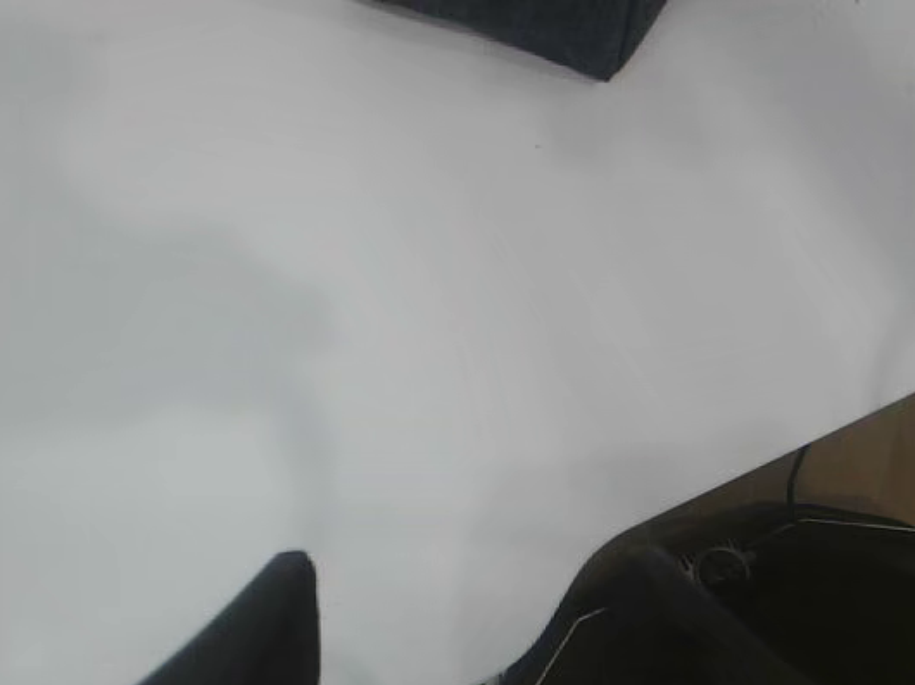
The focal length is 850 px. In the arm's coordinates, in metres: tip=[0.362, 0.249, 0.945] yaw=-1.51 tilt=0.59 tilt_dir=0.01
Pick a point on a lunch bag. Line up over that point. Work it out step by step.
Lunch bag: at (565, 31)
Spot straight below the gripper: (443, 587)
Gap right in the picture ≈ 0.045 m
Gap up in the picture ≈ 0.213 m
Picture right, in the arm's axes = (cos(yaw), sin(yaw)) = (cos(-1.51), sin(-1.51)) = (0.061, -0.998)
Picture up, in the arm's axes = (-sin(yaw), cos(yaw)) = (0.998, 0.061)
Move = gap right · picture right + gap up · picture up = 0.045 · (0.061, -0.998) + 0.213 · (0.998, 0.061) = (0.215, -0.032) m
Target = tip + move = (0.362, 0.249) + (0.215, -0.032) = (0.577, 0.217) m
Distance to move = √(0.215² + (-0.032)²) = 0.217 m
Lined up before the move (within 0.02 m)? 0.217 ≥ 0.02, so no
